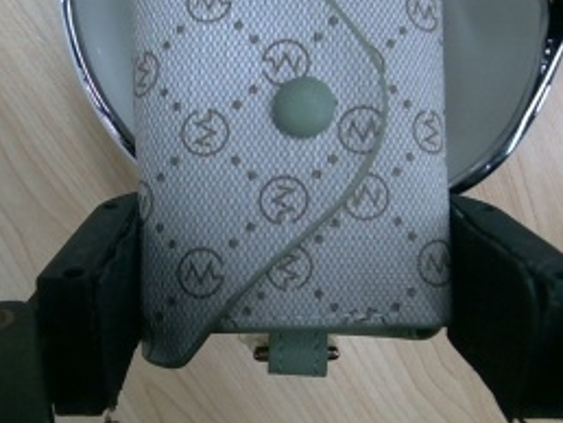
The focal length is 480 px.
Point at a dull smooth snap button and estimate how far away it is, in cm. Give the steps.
Location: (304, 105)
Opposite edges: (272, 97), (333, 117)
Span in the image = √((333 - 272)² + (117 - 97)²) = 64 px
True span ≈ 1.1 cm
Depth = focal length × true span / span in the image = 480 × 1.1 / 64 = 8.2 cm
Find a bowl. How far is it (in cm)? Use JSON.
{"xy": [502, 73], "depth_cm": 12.4}
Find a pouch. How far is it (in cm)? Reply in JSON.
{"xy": [289, 140], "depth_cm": 8.1}
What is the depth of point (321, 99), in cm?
8.0
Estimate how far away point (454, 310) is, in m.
0.086
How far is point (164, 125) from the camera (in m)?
0.082
